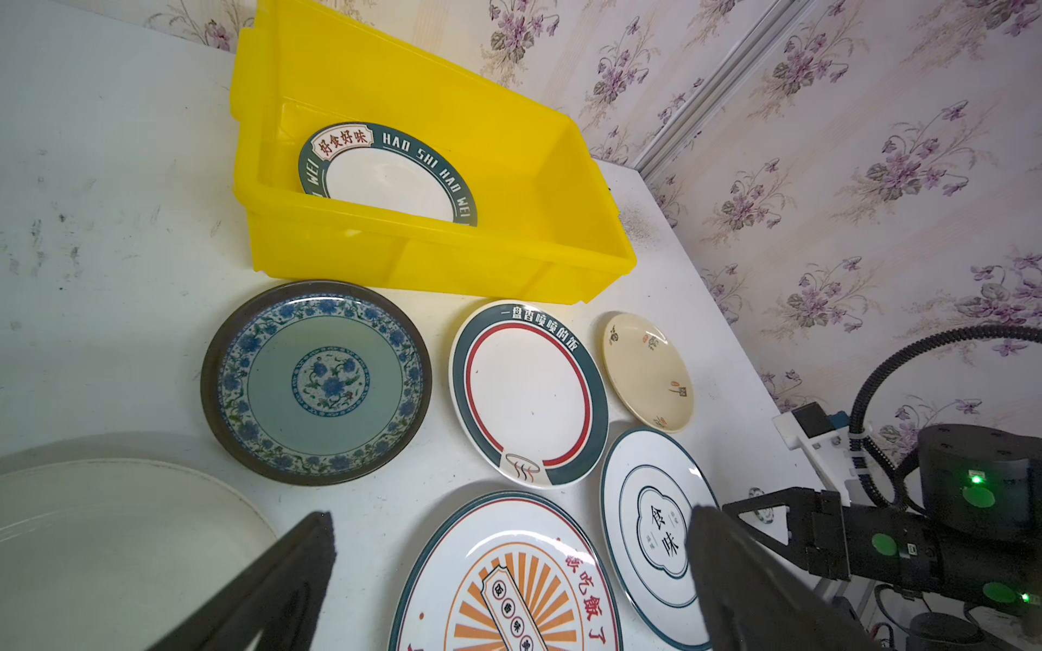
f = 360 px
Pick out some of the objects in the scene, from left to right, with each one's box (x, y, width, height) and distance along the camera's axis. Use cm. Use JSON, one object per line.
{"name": "blue floral plate", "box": [201, 280, 230, 205], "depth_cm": 27.3}
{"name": "yellow plastic bin", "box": [231, 0, 405, 303], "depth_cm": 51.6}
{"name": "white plate with green rim", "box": [298, 122, 179, 104], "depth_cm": 39.7}
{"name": "large white plate", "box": [389, 491, 233, 160], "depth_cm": 27.8}
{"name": "white plate with black rim", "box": [449, 301, 159, 187], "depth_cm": 36.4}
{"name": "white plate with black rim", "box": [601, 428, 118, 223], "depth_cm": 39.2}
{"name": "small beige plate", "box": [603, 314, 91, 118], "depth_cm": 48.1}

